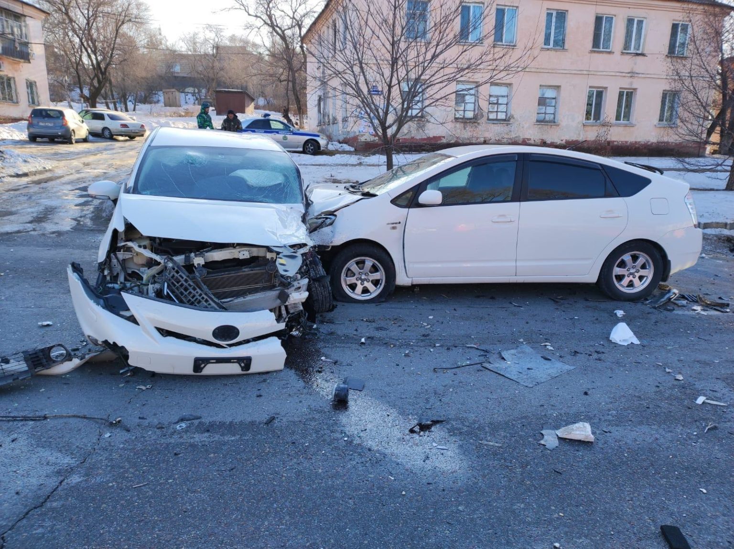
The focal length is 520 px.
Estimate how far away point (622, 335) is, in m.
5.207
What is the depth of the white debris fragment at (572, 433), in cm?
351.4
